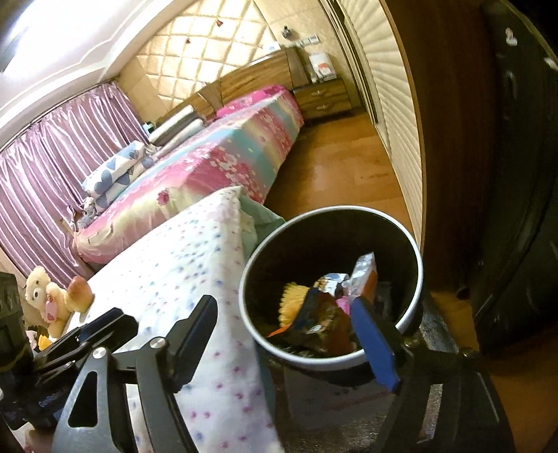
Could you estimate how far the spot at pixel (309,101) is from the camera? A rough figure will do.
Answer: 191 cm
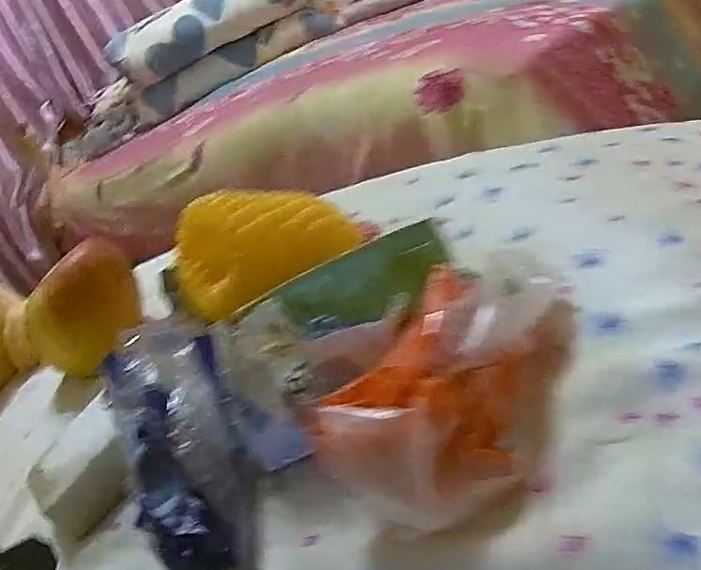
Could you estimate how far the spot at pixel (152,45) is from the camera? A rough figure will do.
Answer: 157 cm
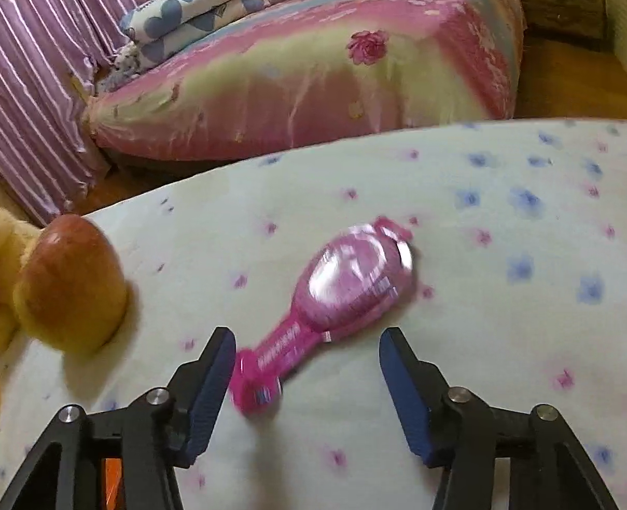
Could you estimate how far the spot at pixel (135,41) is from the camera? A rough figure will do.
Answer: 107 cm
